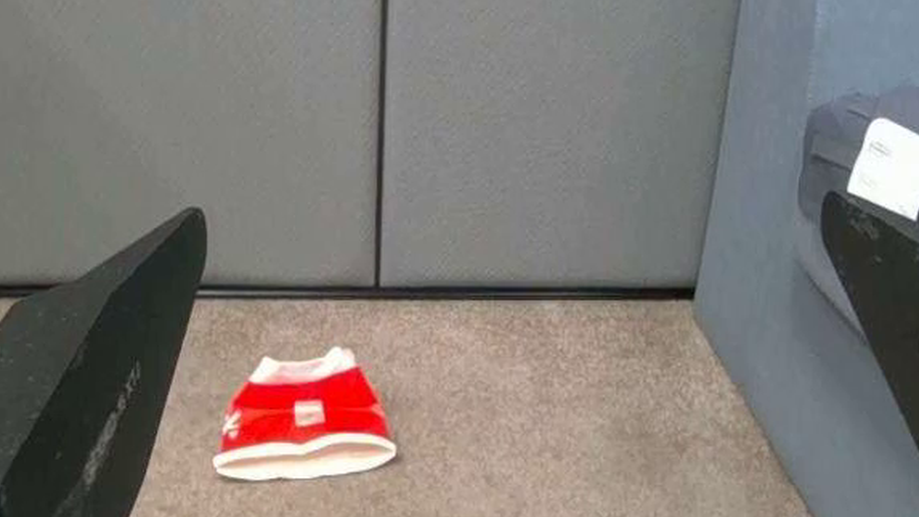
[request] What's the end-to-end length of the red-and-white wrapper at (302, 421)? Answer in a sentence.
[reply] In the real world, the longest dimension of the red-and-white wrapper at (302, 421) is about 156 millimeters.
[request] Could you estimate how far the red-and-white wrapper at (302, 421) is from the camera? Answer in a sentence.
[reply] The red-and-white wrapper at (302, 421) appears at a camera distance of 779 millimeters.
